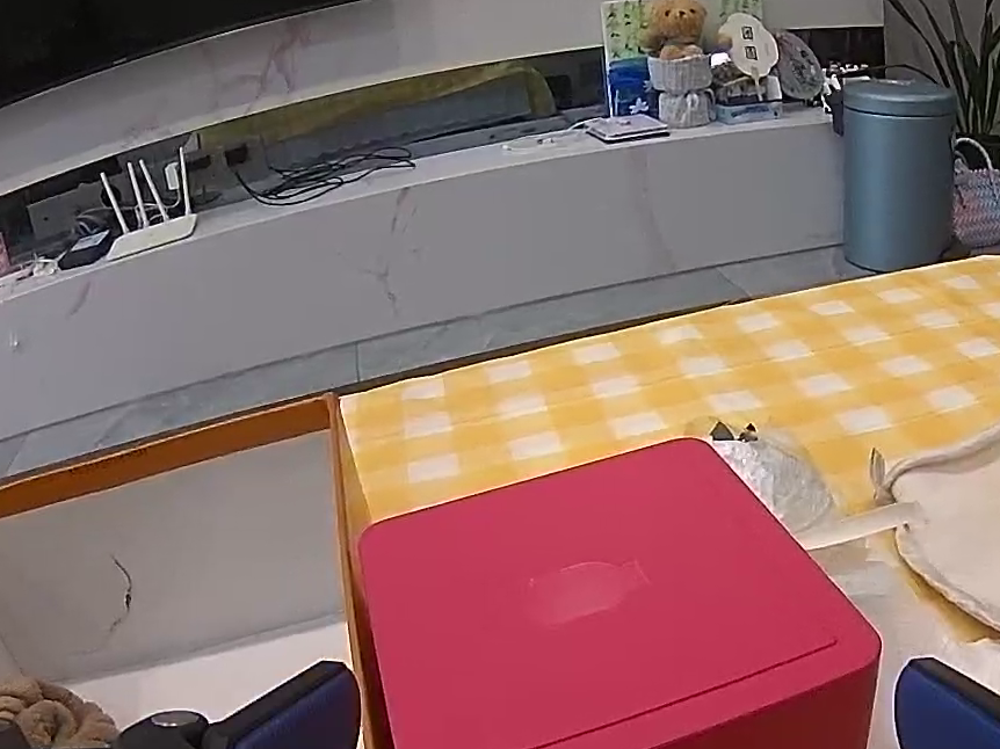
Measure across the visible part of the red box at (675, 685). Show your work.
Physical size ≈ 11.6 cm
Edge pixels: (391, 739), (879, 647)
Apparent size = √((879 - 391)² + (739 - 647)²) = 497 px
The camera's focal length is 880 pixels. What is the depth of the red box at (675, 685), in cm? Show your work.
Depth = focal length · physical size / apparent size = 880 · 11.6 / 497 = 20.5 cm
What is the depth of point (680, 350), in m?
0.601
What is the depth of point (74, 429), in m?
1.518
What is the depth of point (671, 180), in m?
1.706
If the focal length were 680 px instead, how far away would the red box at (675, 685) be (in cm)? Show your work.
Depth = focal length · physical size / apparent size = 680 · 11.6 / 497 = 15.9 cm
